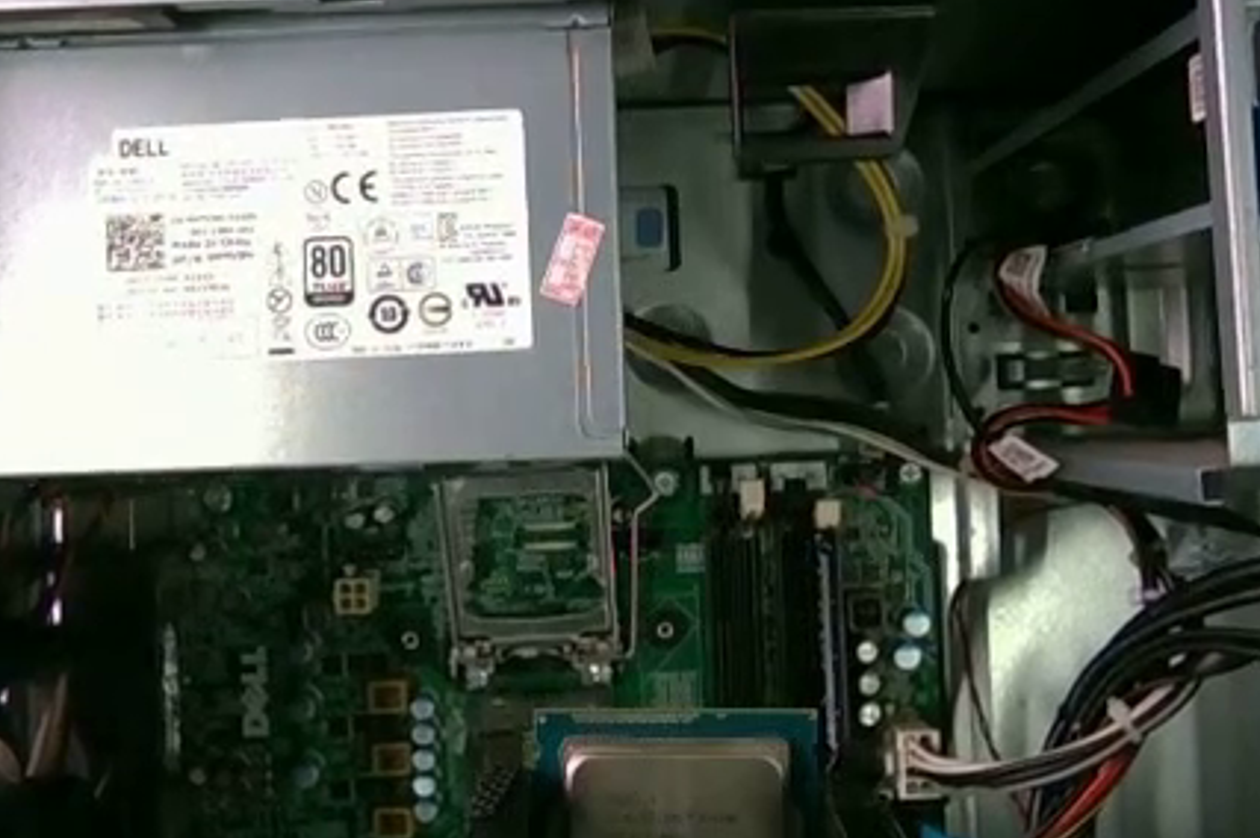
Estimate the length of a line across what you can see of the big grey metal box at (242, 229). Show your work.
Real size ≈ 7.8 cm
Endpoints: (236, 26), (251, 466)
Apparent size = √((251 − 236)² + (466 − 26)²) = 440 px
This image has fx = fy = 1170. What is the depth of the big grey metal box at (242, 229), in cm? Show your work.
Depth = focal length × real size / apparent size = 1170 × 7.8 / 440 = 20.7 cm
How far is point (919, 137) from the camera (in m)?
0.360
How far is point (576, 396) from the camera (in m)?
0.206
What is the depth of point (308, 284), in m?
0.206
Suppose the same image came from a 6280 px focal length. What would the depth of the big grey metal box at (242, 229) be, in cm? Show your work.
Depth = focal length × real size / apparent size = 6280 × 7.8 / 440 = 111.3 cm
